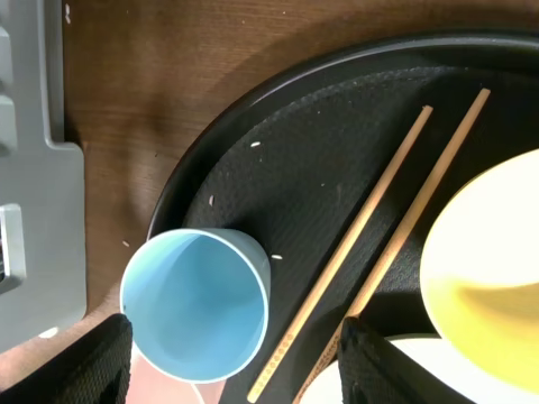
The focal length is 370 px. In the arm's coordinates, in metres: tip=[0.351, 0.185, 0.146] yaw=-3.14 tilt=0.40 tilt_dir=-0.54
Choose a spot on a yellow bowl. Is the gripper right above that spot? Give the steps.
Yellow bowl: at (509, 258)
Where the gripper would land: (315, 207)
Gap right in the image ~ 0.107 m
Gap up in the image ~ -0.018 m
Image right, in the arm's axes = (cos(yaw), sin(yaw)) = (cos(-3.14), sin(-3.14)) = (-1.000, -0.002)
Image up, in the arm's axes = (-sin(yaw), cos(yaw)) = (0.002, -1.000)
Move = gap right * image right + gap up * image up = 0.107 * (-1.000, -0.002) + (-0.018) * (0.002, -1.000) = (-0.107, 0.018) m
Goal = tip + move = (0.351, 0.185) + (-0.107, 0.018) = (0.244, 0.203) m
Distance to move = sqrt((-0.107)**2 + 0.018**2) = 0.109 m
Lined up (within 0.02 m)? 0.109 >= 0.02, so no
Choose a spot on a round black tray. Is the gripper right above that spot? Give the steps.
Round black tray: at (329, 116)
Where the gripper would land: (315, 207)
Gap right in the image ~ 0.006 m
Gap up in the image ~ 0.056 m
Image right, in the arm's axes = (cos(yaw), sin(yaw)) = (cos(-3.14), sin(-3.14)) = (-1.000, -0.002)
Image up, in the arm's axes = (-sin(yaw), cos(yaw)) = (0.002, -1.000)
Move = gap right * image right + gap up * image up = 0.006 * (-1.000, -0.002) + 0.056 * (0.002, -1.000) = (-0.006, -0.056) m
Goal = tip + move = (0.351, 0.185) + (-0.006, -0.056) = (0.345, 0.129) m
Distance to move = sqrt((-0.006)**2 + (-0.056)**2) = 0.056 m
Lined up (within 0.02 m)? 0.056 >= 0.02, so no
